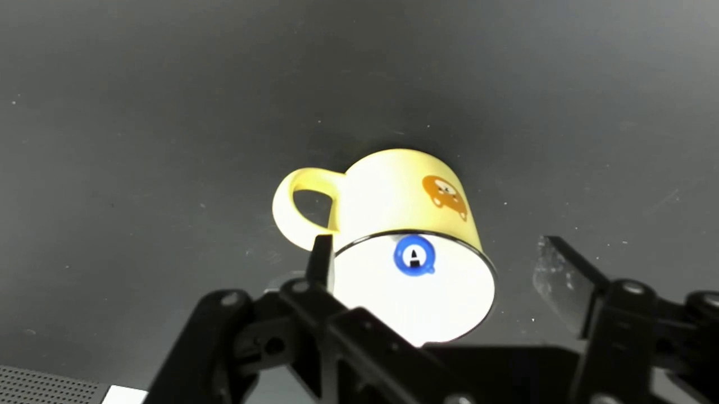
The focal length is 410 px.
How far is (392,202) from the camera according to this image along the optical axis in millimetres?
212

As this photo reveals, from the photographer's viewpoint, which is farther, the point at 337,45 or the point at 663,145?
the point at 663,145

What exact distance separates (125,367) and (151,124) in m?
0.308

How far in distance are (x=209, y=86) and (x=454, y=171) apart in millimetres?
162

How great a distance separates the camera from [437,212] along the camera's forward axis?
20.7 centimetres

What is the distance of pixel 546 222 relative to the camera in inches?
11.83

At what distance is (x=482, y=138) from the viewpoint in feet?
0.848

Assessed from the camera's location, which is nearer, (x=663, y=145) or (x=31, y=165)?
(x=663, y=145)

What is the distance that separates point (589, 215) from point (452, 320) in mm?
146

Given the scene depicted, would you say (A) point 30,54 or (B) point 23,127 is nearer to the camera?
(A) point 30,54

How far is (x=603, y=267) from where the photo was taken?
1.076 feet

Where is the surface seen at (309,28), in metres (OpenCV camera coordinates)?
(-0.027, -0.093, 0.220)

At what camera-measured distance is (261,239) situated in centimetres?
31.9

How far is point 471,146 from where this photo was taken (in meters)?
0.263

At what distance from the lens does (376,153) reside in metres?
0.264

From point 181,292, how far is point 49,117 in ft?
0.561

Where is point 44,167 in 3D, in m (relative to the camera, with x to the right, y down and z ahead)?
(-0.215, -0.025, 0.280)
